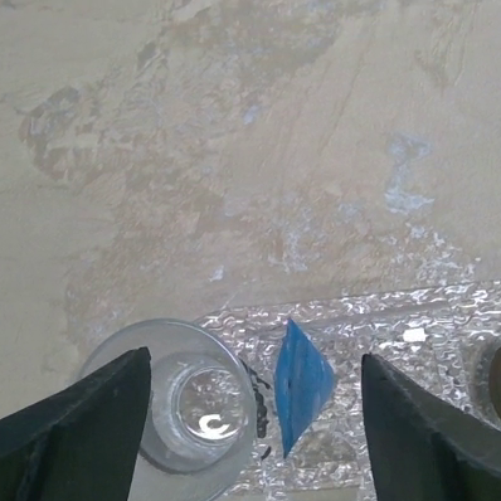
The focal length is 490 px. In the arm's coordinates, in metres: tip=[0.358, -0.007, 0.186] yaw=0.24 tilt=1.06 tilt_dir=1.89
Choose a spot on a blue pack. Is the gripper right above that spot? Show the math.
Blue pack: pixel (305, 377)
Going straight down, the gripper lands at: (301, 378)
Offset right in the picture ≈ 0.012 m
Offset up in the picture ≈ -0.003 m
Picture right, in the arm's axes = (cos(yaw), sin(yaw)) = (cos(0.24), sin(0.24)) = (0.971, 0.238)
Picture up, in the arm's axes = (-sin(yaw), cos(yaw)) = (-0.238, 0.971)
Move = offset right * picture right + offset up * picture up = 0.012 * (0.971, 0.238) + (-0.003) * (-0.238, 0.971) = (0.012, 0.000) m
New position = tip + move = (0.358, -0.007) + (0.012, 0.000) = (0.370, -0.007) m
Distance to move = sqrt(0.012^2 + 0.000^2) = 0.012 m
Lined up (within 0.02 m)? 0.012 < 0.02, so yes
